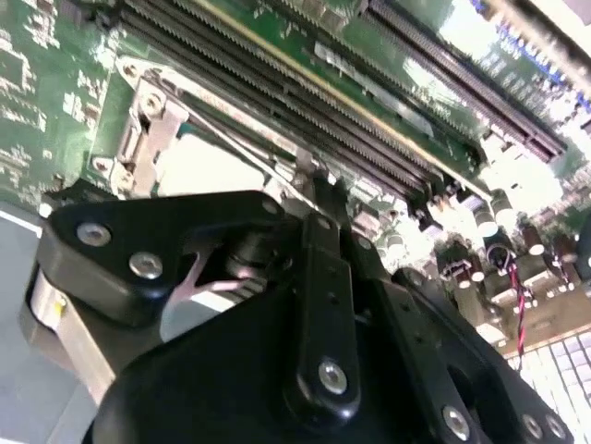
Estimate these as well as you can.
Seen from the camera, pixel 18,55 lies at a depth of 14.1 cm.
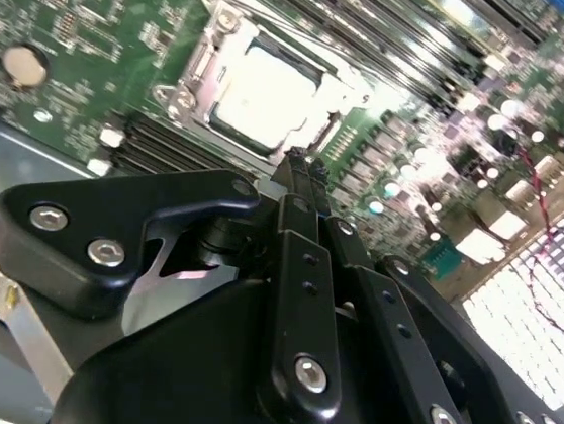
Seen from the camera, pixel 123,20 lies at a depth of 19.2 cm.
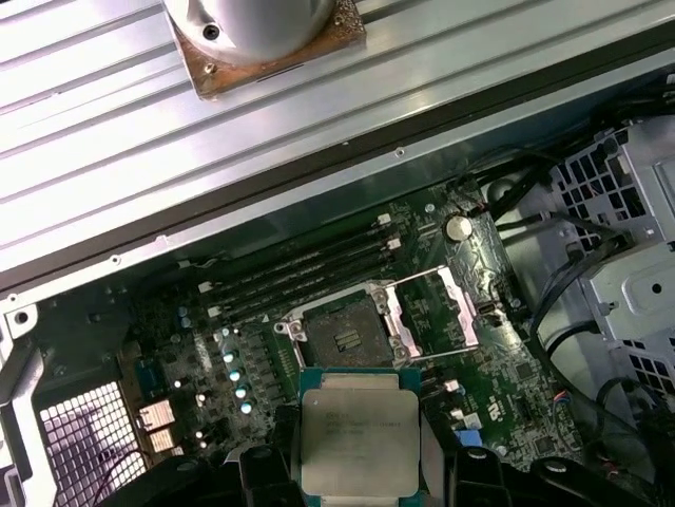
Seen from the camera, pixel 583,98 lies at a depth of 19.5 cm.
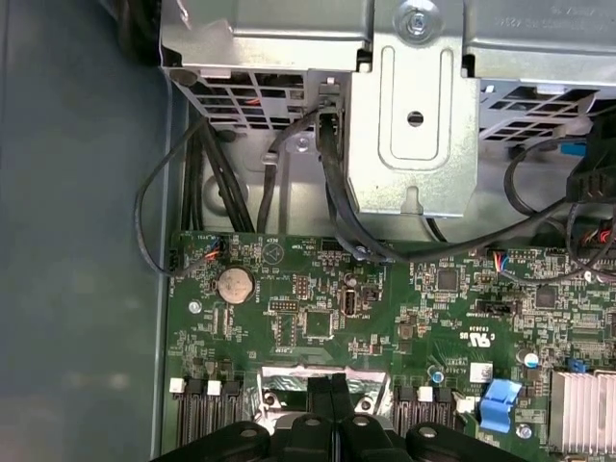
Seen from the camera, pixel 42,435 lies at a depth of 12.3 cm.
